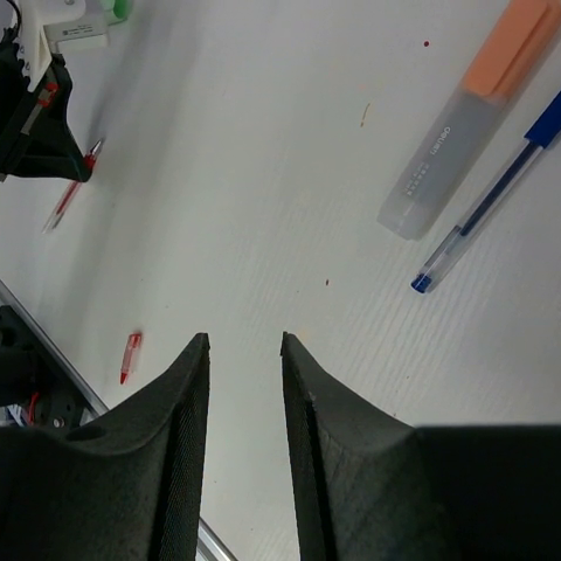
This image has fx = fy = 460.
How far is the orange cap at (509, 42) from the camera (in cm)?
20.0
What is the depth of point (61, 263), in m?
0.475
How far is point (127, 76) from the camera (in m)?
0.402
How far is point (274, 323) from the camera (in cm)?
29.8
